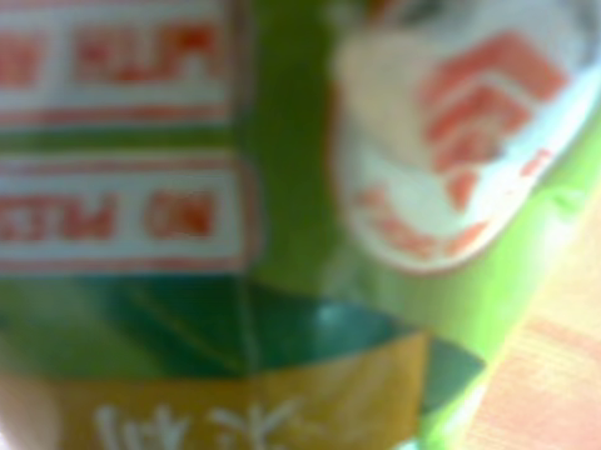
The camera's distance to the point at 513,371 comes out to 438 mm.
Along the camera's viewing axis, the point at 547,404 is 444 mm out.
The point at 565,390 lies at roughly 468 mm from the camera.
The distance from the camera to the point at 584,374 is 495 mm.
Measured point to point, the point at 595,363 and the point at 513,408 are 182 mm apart.
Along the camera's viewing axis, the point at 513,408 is 419 mm out.
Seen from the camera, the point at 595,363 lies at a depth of 514 mm.
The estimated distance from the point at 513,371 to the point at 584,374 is 132 mm.
